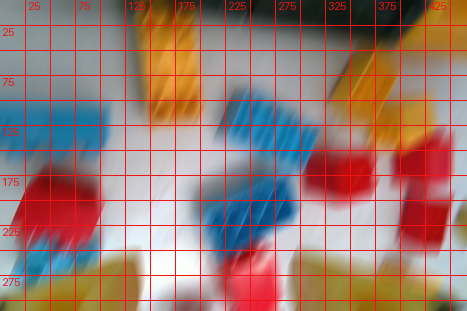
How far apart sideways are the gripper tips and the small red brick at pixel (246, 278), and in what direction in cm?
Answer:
right: 2.1cm
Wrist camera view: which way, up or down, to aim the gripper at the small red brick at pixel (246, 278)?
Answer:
down
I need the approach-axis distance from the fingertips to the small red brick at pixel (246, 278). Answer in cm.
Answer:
around 6.8cm
